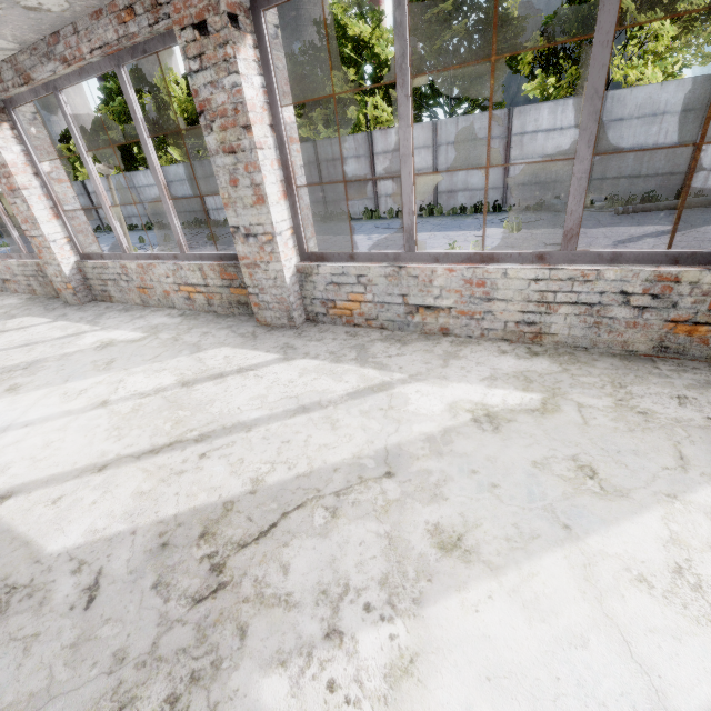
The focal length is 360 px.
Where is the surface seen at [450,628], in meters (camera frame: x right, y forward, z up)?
(0.38, 1.41, -1.08)

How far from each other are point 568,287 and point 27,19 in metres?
5.67

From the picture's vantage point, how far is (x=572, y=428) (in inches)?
88.7

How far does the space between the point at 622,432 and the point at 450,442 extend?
103cm

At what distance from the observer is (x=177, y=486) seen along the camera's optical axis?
87.9 inches

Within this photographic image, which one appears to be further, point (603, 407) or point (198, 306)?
point (198, 306)

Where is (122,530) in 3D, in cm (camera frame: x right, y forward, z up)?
(-130, 199, -98)

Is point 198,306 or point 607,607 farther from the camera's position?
point 198,306

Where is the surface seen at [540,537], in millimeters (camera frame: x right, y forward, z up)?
(872, 1676, -856)

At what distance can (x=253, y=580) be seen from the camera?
166 cm

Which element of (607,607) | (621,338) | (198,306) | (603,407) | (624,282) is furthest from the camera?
(198,306)

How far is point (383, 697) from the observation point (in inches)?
49.3

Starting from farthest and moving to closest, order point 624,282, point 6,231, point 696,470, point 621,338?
point 6,231, point 621,338, point 624,282, point 696,470

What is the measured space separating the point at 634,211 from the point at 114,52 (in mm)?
14465

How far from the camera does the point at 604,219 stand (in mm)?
11891

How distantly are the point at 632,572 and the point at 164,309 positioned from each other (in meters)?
5.81

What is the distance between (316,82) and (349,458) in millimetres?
25208

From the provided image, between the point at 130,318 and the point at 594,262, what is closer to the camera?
the point at 594,262

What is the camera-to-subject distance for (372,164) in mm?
17094

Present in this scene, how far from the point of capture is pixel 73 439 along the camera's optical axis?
9.15ft

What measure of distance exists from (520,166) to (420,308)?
14.7m

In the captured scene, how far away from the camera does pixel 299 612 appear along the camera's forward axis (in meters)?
1.52

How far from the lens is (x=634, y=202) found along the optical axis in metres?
13.2
